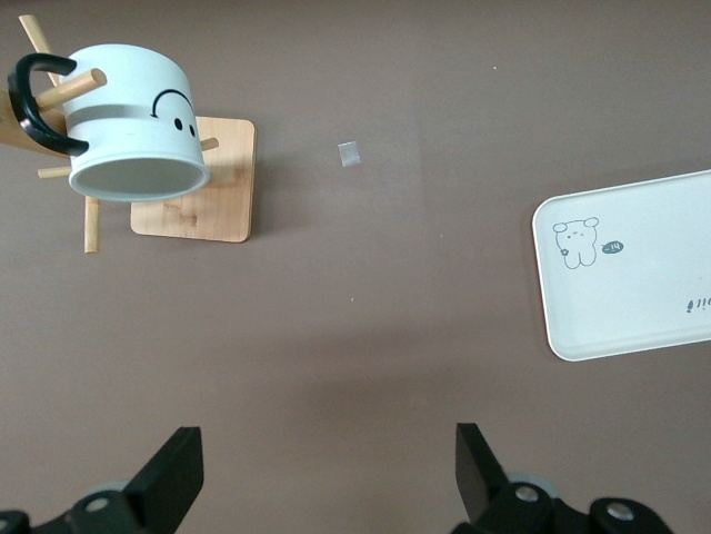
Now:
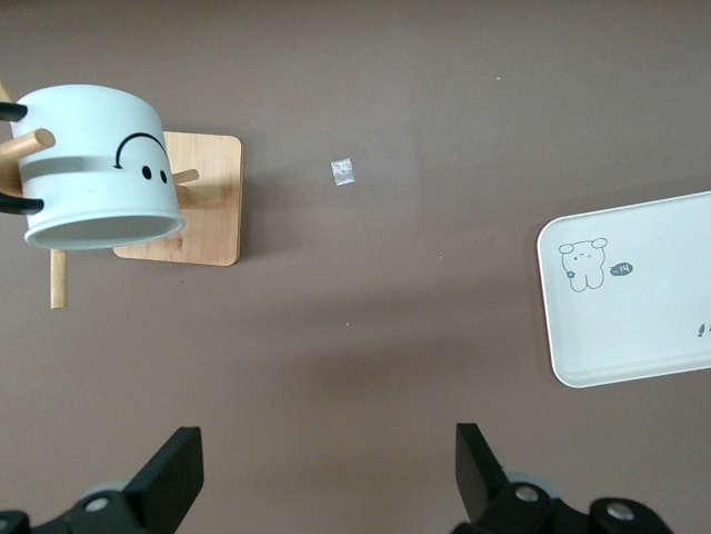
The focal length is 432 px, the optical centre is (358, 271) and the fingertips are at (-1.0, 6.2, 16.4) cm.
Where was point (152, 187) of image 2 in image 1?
[183, 137]
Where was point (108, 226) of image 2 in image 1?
[141, 174]
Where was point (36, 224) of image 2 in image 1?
[80, 163]
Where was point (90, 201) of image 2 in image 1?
[129, 144]
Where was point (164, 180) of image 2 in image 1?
[192, 133]
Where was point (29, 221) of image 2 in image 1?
[73, 163]
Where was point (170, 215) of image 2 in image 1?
[197, 163]
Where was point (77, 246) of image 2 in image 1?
[108, 197]
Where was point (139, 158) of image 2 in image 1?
[172, 111]
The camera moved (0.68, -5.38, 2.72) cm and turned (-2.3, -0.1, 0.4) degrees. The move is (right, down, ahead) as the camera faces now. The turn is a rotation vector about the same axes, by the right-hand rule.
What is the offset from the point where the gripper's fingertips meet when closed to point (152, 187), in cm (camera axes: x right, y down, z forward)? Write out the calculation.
Same point in image 1: (183, 137)
Lens distortion: small
Corrected for the turn = (183, 137) rotated by (2.3, 0.1, -0.4) degrees = (181, 119)
Parallax in y = 119 − 187 = -68 px
Pixels from centre = 119 − 271 = -152 px
Depth = (focal length × move down − pixels from centre × move ahead) ÷ parallax = (432 × (-5.38) − (-152) × 2.72) ÷ (-68) = (-2324.16 − (-413.44)) ÷ (-68) = -1910.72 ÷ (-68) = 28.1 cm
Right of the camera = (x − centre x) × depth ÷ focal length = (152 − 358) × 28.1 ÷ 432 = -13.4 cm
Down from the camera = (y − centre y) × depth ÷ focal length = (187 − 271) × 28.1 ÷ 432 = -5.5 cm
Offset = (right, down, depth) − fingertips = (-13.4, -5.5, 28.1) − (-1.0, 6.2, 16.4) = (-12.4, -11.7, 11.7) cm
If I closed now, would that point be between the fingertips? no
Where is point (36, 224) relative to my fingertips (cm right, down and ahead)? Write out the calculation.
Same point in image 1: (80, 163)
Lens distortion: small
Corrected for the turn = (80, 163) rotated by (2.3, 0.1, -0.4) degrees = (77, 146)
Parallax in y = 146 − 224 = -78 px
Pixels from centre = 146 − 271 = -125 px
Depth = (focal length × move down − pixels from centre × move ahead) ÷ parallax = (432 × (-5.38) − (-125) × 2.72) ÷ (-78) = (-2324.16 − (-340)) ÷ (-78) = -1984.16 ÷ (-78) = 25.4 cm
Right of the camera ≈ -19.2 cm
Down from the camera ≈ -2.8 cm
Offset = (right, down, depth) − fingertips = (-19.2, -2.8, 25.4) − (-1.0, 6.2, 16.4) = (-18.2, -9.0, 9.0) cm
If I closed now, would that point be between the fingertips? no
